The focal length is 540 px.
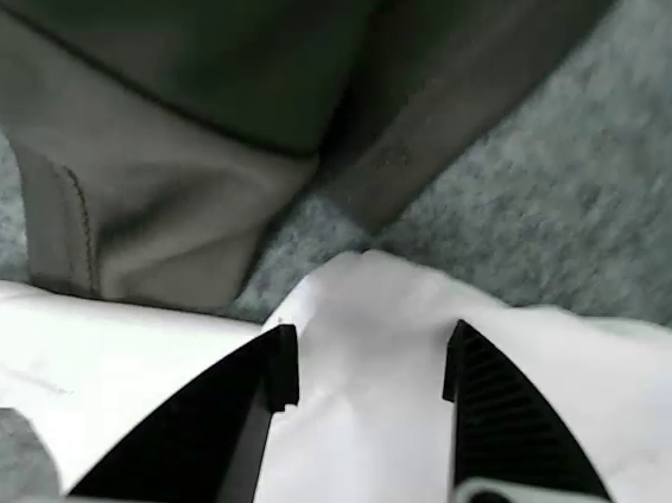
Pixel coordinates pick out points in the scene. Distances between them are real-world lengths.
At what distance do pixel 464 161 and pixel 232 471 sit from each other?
9.0 centimetres

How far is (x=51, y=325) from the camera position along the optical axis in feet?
0.506

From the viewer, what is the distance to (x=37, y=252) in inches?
5.61

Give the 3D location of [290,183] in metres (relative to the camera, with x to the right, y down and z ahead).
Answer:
(-0.011, -0.017, 0.130)

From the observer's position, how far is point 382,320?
0.147m

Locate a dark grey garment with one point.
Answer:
(191, 94)

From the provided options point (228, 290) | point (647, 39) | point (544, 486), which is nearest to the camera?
point (544, 486)

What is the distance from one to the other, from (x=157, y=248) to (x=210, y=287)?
0.019 metres

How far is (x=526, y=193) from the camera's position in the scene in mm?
141

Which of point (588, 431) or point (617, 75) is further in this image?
point (588, 431)

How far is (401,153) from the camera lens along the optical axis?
134mm

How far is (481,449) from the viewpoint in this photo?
0.287 feet

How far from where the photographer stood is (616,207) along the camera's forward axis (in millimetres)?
144

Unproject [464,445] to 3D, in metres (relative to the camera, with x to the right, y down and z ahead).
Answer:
(0.021, 0.031, 0.088)

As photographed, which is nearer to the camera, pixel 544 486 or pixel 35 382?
pixel 544 486

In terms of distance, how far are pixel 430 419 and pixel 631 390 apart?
0.057 meters

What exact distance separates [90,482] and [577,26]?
130mm

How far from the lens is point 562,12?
12.0 cm
